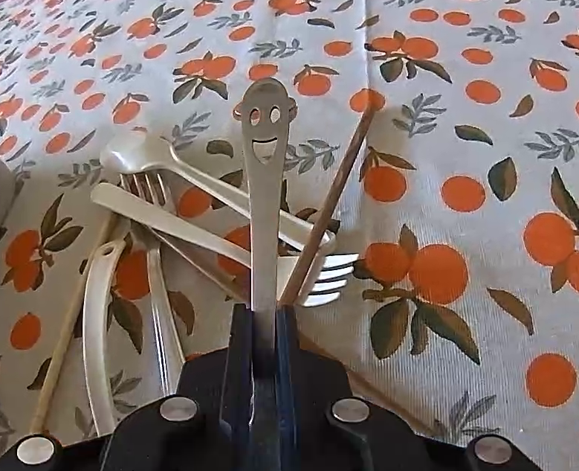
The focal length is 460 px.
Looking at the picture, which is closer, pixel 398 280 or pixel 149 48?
pixel 398 280

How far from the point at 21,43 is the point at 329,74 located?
0.409m

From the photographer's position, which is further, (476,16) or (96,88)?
(96,88)

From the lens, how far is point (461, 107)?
0.234 metres

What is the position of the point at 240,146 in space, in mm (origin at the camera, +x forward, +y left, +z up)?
(248, 27, 49)

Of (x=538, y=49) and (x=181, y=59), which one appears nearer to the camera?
(x=538, y=49)

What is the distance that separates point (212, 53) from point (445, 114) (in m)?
0.179

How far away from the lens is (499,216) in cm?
19.0

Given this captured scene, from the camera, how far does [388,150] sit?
22.6 centimetres

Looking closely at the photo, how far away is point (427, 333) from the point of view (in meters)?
0.169

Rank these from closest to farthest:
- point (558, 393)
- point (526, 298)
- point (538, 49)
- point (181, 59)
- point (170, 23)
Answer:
point (558, 393), point (526, 298), point (538, 49), point (181, 59), point (170, 23)

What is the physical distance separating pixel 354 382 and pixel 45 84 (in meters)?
0.364

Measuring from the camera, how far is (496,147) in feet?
0.700

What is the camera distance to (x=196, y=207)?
22.8cm

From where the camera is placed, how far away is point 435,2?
0.304 m

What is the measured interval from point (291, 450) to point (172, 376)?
0.376ft

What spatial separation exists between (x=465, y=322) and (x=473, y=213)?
0.053m

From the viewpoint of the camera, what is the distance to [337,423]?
0.258 ft

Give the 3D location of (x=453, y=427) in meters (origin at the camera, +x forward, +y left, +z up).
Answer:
(0.146, -0.059, -0.068)

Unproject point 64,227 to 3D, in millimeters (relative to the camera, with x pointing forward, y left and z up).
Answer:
(242, 130, 3)

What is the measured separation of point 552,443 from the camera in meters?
0.132

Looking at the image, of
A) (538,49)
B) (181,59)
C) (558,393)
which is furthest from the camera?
(181,59)

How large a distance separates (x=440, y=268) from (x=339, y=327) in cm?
4.8
